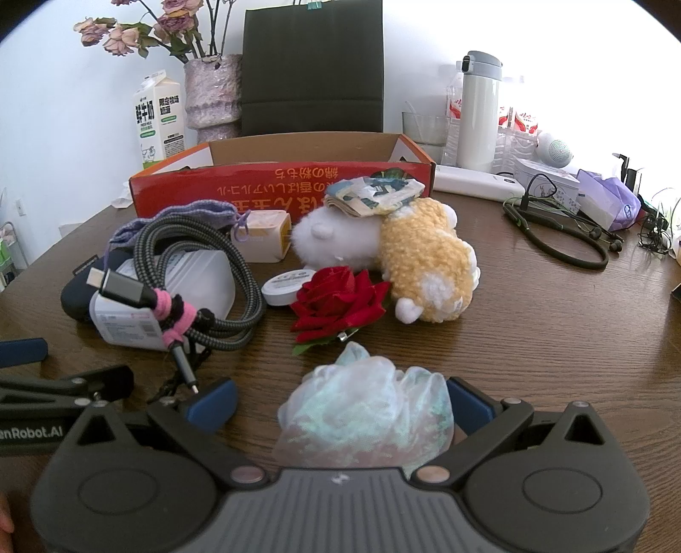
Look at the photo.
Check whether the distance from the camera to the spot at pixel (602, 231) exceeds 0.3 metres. Yes.
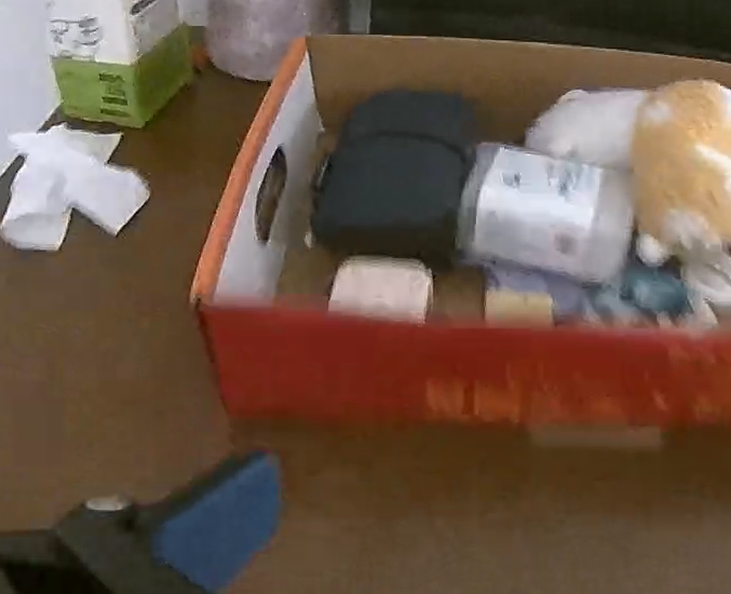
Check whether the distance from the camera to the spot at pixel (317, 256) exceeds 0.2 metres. Yes.
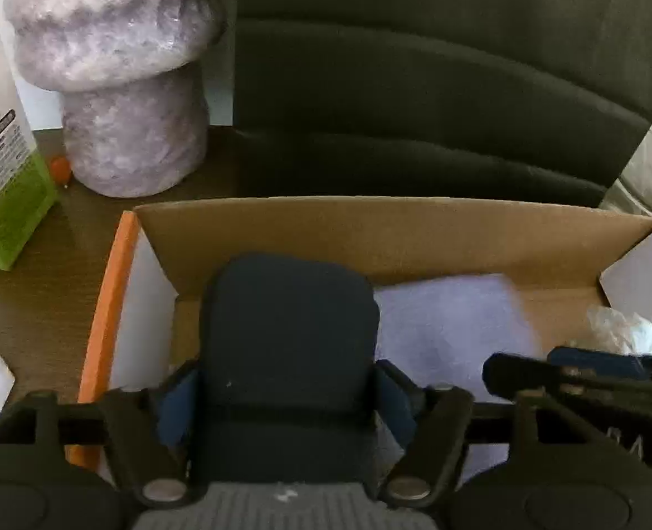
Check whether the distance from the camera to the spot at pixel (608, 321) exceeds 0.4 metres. No.
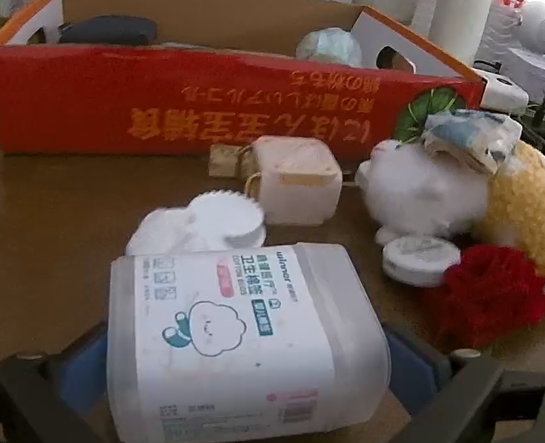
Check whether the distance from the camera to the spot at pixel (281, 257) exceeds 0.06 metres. Yes.
